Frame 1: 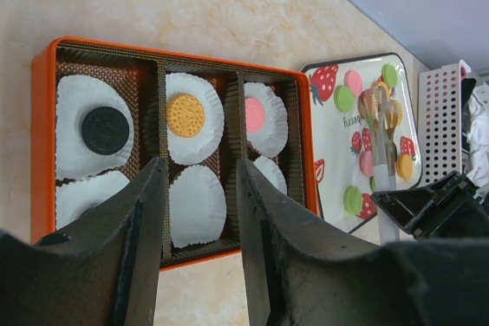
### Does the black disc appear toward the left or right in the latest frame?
Left

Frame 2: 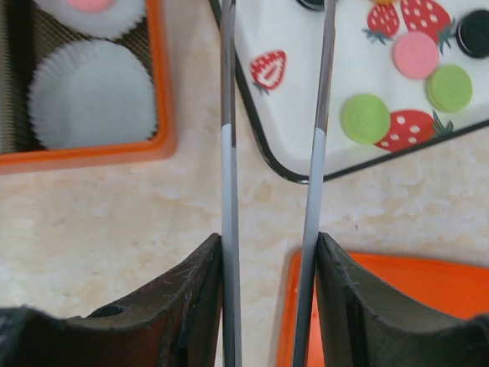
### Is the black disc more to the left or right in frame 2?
Right

